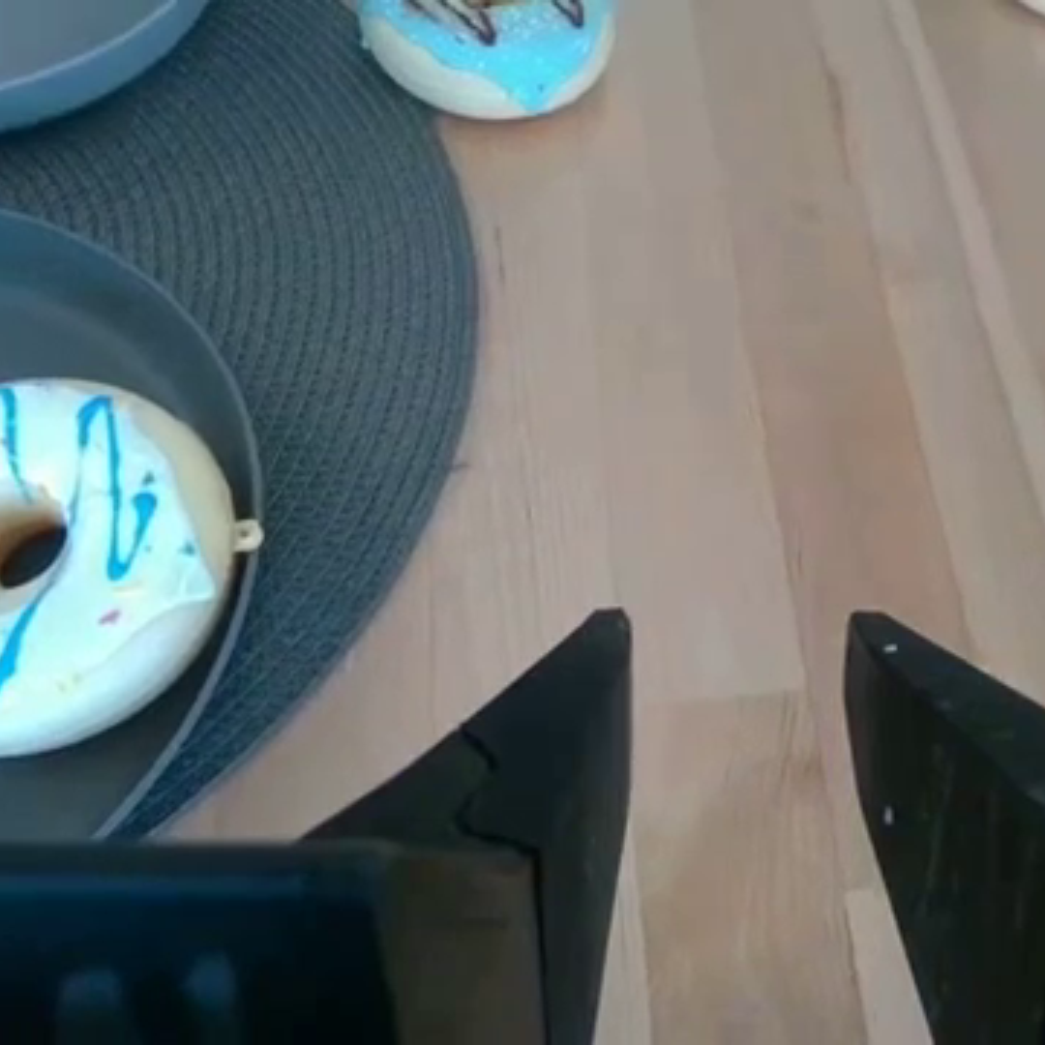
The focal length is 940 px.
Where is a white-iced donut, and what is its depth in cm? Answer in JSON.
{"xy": [497, 59], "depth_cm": 28.9}
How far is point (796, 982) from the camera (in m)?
0.20
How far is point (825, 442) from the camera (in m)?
0.27
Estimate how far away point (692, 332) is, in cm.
28.3
